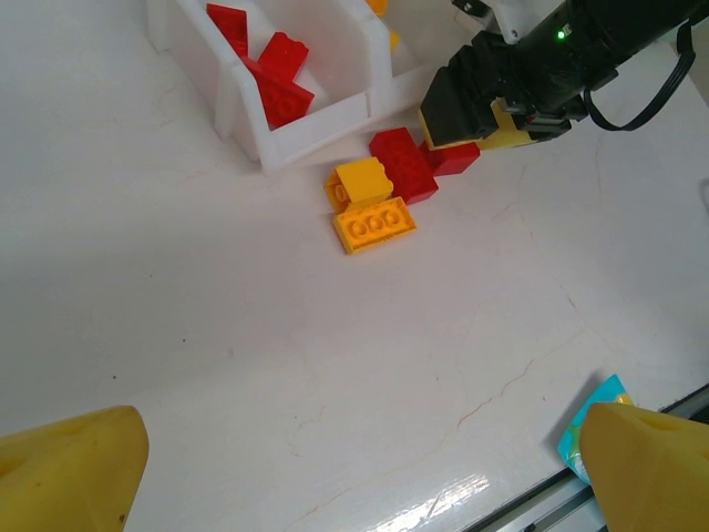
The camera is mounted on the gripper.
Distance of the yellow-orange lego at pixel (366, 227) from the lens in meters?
~0.340m

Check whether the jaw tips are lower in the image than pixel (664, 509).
no

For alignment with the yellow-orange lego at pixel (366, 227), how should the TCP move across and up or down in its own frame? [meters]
0.005m right, then 0.049m down

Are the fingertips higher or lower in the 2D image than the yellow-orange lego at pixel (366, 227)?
lower

